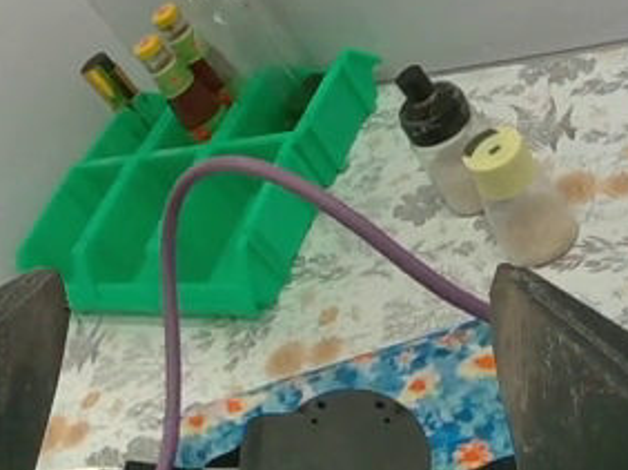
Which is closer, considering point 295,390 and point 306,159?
point 295,390

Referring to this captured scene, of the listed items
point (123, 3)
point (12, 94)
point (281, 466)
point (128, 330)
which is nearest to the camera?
point (281, 466)

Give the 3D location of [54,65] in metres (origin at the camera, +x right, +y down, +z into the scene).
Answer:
(-0.329, -0.214, 1.087)

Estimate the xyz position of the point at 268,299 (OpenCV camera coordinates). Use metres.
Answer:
(-0.044, 0.060, 0.830)

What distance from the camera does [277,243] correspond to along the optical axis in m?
0.838

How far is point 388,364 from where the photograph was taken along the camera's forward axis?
0.702 metres

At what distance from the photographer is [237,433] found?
73.5 cm

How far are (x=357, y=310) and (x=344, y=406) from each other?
0.446 meters

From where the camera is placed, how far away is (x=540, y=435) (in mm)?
126

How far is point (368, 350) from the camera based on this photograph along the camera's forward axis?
2.427 feet

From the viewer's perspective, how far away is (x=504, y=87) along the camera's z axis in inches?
34.62

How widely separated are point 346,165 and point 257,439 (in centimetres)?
62.5

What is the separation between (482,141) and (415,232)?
6.22 inches

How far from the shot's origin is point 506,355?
14.3 centimetres

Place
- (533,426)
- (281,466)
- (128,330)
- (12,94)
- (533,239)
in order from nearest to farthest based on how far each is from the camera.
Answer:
(533,426) → (281,466) → (533,239) → (128,330) → (12,94)

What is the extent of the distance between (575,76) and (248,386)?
0.421 m

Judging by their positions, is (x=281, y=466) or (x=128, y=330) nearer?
(x=281, y=466)

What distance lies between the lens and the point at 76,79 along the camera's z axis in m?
1.114

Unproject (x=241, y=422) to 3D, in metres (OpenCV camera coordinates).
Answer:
(-0.061, 0.155, 0.740)

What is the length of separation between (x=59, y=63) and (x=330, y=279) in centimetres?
50.6

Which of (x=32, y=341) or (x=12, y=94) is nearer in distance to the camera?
(x=32, y=341)

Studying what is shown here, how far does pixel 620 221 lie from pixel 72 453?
1.788 ft

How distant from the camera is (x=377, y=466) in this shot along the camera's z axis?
1.032ft
